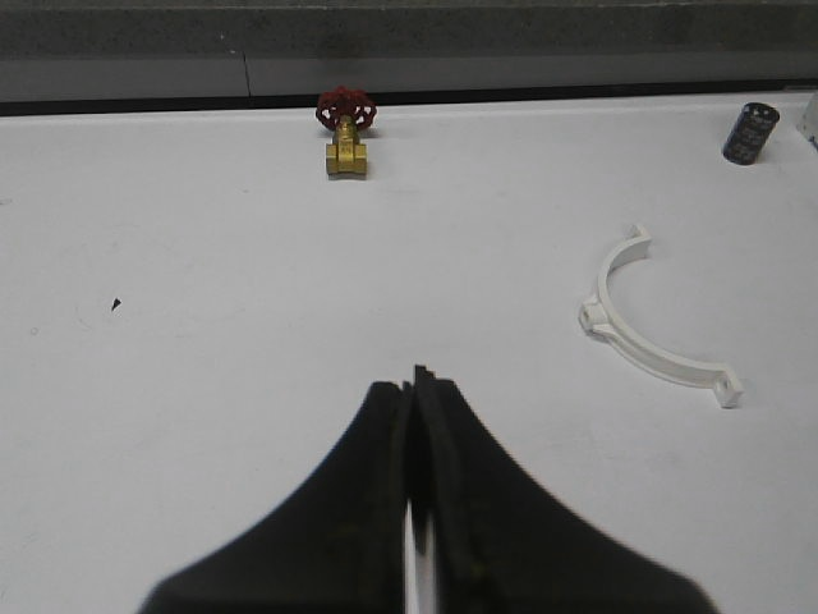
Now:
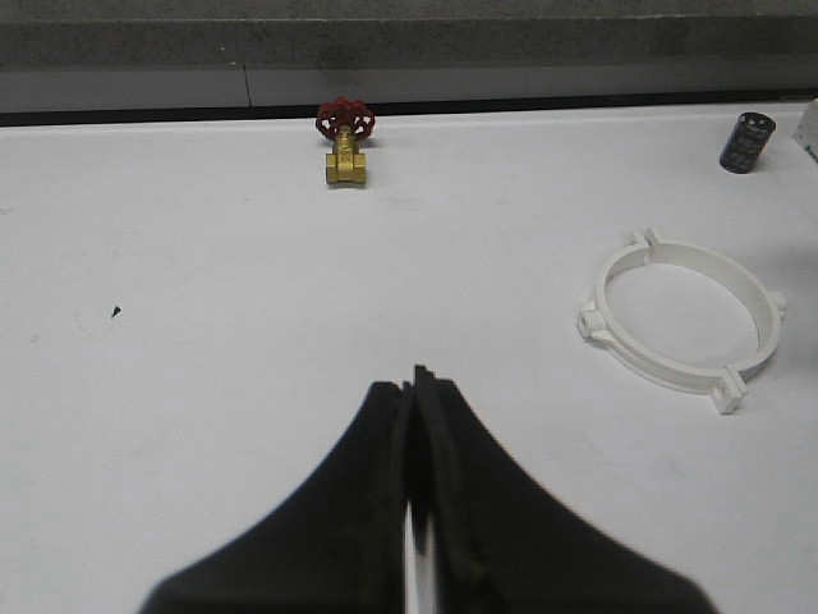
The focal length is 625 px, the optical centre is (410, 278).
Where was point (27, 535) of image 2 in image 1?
[28, 528]
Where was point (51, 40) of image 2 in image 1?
[49, 28]
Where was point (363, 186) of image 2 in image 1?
[364, 177]
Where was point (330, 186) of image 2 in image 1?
[330, 177]
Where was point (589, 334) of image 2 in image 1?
[591, 327]
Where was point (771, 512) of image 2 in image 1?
[771, 506]
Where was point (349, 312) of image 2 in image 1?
[350, 305]
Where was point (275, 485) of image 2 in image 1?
[276, 478]
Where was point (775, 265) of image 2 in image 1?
[778, 258]
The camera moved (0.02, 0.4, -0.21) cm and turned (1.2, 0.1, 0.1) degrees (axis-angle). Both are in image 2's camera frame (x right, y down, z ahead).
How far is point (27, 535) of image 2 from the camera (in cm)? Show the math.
Same point in image 1: (28, 528)
Lens distortion: small
With the camera's turn undone = (28, 528) rotated by (-1.2, -0.1, -0.1) degrees = (24, 544)
Shift in y = 544 − 535 = 9 px, too small to triangulate
Depth by eye ≈ 32.9 cm
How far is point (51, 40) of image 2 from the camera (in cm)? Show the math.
Same point in image 1: (49, 28)
Lens distortion: small
With the camera's turn undone = (49, 28) rotated by (-1.2, -0.1, -0.1) degrees = (50, 43)
Shift in y = 43 − 40 = 3 px, too small to triangulate
Depth by eye ≈ 51.2 cm
